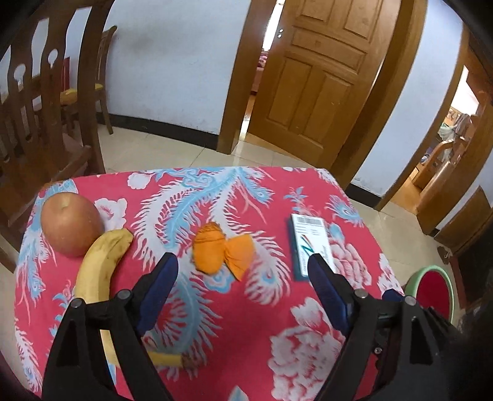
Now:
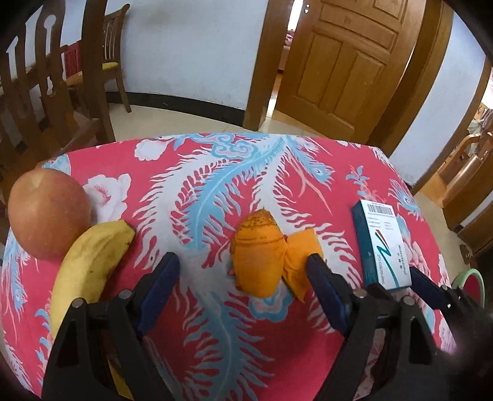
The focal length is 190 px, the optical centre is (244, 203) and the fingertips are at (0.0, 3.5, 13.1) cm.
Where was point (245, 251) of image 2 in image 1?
[198, 246]
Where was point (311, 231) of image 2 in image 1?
[248, 236]
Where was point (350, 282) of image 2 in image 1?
[278, 270]
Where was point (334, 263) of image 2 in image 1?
[265, 257]
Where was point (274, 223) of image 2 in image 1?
[218, 229]
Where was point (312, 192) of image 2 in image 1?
[253, 210]
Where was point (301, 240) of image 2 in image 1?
[240, 241]
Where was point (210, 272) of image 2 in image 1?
[180, 260]
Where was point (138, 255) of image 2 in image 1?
[135, 250]
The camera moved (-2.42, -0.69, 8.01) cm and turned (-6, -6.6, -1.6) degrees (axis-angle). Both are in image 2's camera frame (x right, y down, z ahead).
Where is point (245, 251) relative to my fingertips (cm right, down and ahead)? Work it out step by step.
Match in image 1: (198, 246)
Lens distortion: small
Corrected for the turn = (198, 246) rotated by (6, 6.6, 1.6) degrees = (220, 224)
Parallax in y = 224 − 251 = -27 px
Pixels from centre = 224 − 203 = 21 px
Depth = (focal length × move down − pixels from centre × move ahead) / parallax = (190 × (-0.69) − 21 × 8.01) / (-27) = (-131.1 − 168.21) / (-27) = -299.31 / (-27) = 11.1 cm
Right of the camera = (x − centre x) × depth / focal length = (245 − 244) × 11.1 / 190 = 0.1 cm
Down from the camera = (y − centre y) × depth / focal length = (251 − 203) × 11.1 / 190 = 2.8 cm
From the fingertips = (right, down, depth) − fingertips = (0.1, 2.8, 11.1) − (0.0, 3.5, 13.1) = (0.1, -0.7, -2.0) cm
Between the fingers? maybe
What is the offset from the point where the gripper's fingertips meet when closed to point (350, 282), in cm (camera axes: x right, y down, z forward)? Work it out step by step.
Match in image 1: (278, 270)
Lens distortion: too large to triangulate
Depth by eye ≈ 12.7 cm
Right of the camera ≈ 8.6 cm
Down from the camera ≈ 6.3 cm
From the fingertips = (right, down, depth) − fingertips = (8.6, 6.3, 12.7) − (0.0, 3.5, 13.1) = (8.6, 2.8, -0.4) cm
Between the fingers? no
